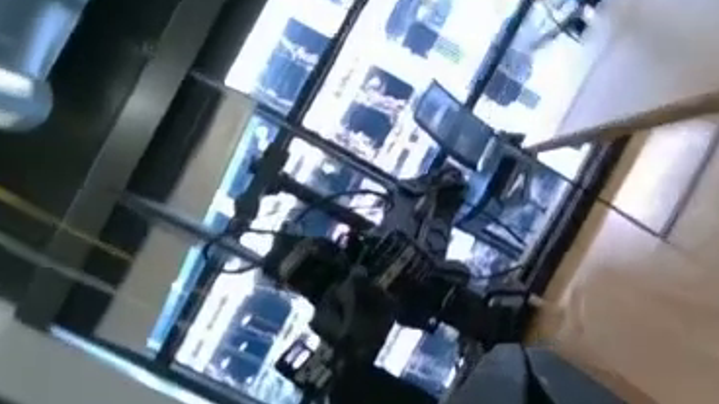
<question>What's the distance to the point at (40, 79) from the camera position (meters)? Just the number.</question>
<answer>3.94</answer>
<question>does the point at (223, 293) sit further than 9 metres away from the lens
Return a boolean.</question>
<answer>False</answer>
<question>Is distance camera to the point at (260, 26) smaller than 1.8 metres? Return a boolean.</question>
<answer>False</answer>
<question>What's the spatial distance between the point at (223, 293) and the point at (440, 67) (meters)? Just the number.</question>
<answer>1.86</answer>
